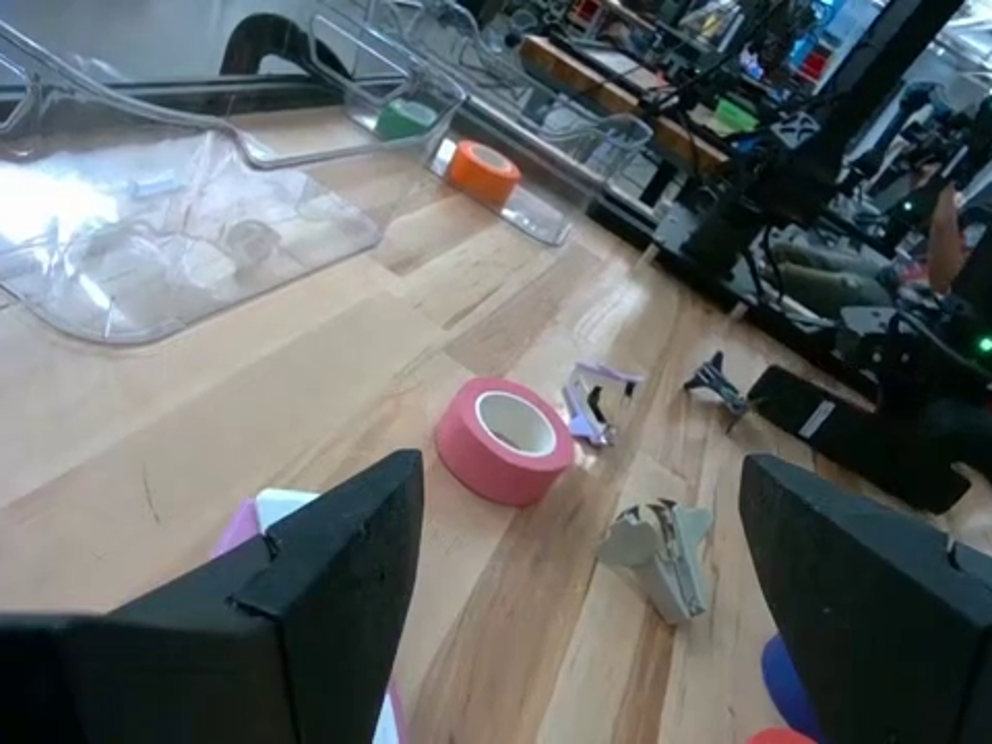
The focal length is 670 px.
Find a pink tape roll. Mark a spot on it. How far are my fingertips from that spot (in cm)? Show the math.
Where the fingertips would meet: pixel (587, 496), depth ≈ 11.0 cm
Pink tape roll: pixel (505, 441), depth ≈ 32.4 cm
Ahead = object depth − fingertip depth = 32.4 − 11.0 = 21.4 cm
Right of the fingertips ≈ -2.0 cm
Down from the fingertips ≈ 1.1 cm
Total distance = √(ahead² + right² + down²) = √(21.4² + (-2.0)² + 1.1²) = 21.5 cm
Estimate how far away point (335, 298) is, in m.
0.374
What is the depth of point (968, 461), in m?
0.450
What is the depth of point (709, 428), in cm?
46.9
